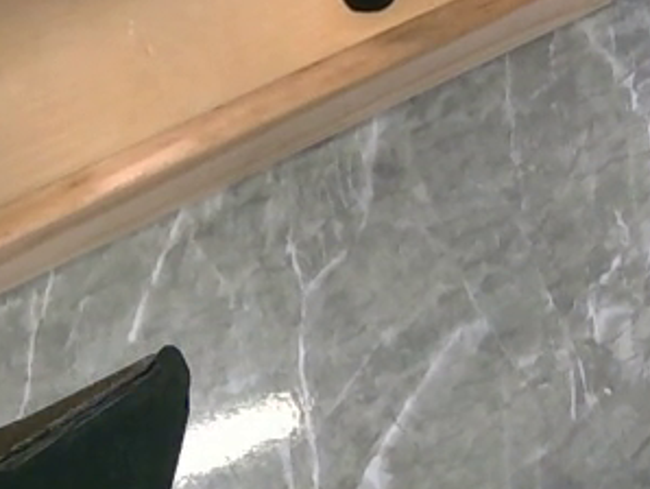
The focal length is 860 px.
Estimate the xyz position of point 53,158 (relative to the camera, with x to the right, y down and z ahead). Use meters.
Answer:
(-0.128, -0.041, 0.438)

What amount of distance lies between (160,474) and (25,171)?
324mm

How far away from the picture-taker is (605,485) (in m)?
0.393

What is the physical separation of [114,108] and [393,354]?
0.184 metres

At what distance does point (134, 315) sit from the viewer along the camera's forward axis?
1.381ft

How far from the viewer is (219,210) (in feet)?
1.423

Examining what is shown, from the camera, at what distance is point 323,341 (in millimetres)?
415

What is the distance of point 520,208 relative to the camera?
431mm

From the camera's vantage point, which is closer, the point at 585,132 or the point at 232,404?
the point at 232,404

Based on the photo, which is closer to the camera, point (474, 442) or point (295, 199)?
point (474, 442)

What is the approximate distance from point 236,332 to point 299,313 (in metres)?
0.031

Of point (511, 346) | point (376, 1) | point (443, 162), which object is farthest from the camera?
point (443, 162)

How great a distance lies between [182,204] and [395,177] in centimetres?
10.5

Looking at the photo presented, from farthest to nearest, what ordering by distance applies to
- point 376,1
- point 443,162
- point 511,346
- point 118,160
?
1. point 443,162
2. point 511,346
3. point 118,160
4. point 376,1

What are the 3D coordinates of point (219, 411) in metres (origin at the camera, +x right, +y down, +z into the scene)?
(-0.048, 0.078, 0.408)

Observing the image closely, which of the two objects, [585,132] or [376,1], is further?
[585,132]

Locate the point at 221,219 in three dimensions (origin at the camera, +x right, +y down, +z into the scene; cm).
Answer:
(-4.9, -1.2, 43.3)

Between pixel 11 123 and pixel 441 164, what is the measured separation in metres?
0.210

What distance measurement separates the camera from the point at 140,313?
42.1cm

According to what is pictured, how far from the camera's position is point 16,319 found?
422 millimetres

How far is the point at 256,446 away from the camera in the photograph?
0.403 meters

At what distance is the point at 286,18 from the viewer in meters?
0.455
